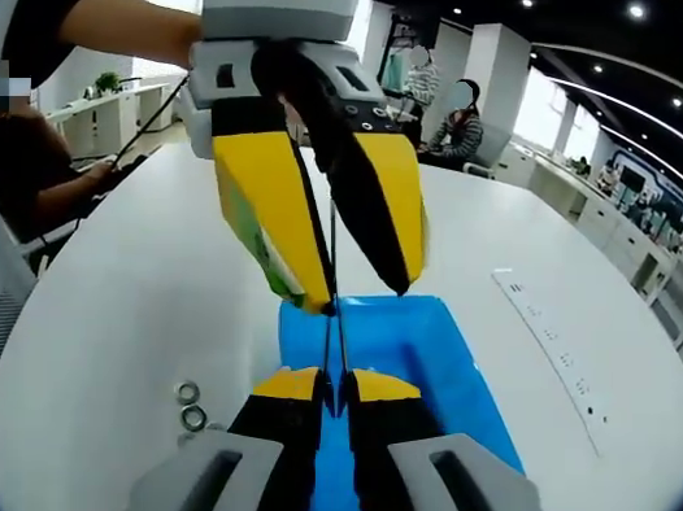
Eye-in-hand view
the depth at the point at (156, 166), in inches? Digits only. 16.5
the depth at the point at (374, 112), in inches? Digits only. 3.6
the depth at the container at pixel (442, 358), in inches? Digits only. 7.1
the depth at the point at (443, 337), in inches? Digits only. 7.3
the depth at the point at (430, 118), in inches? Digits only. 90.3
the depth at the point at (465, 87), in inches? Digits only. 63.4
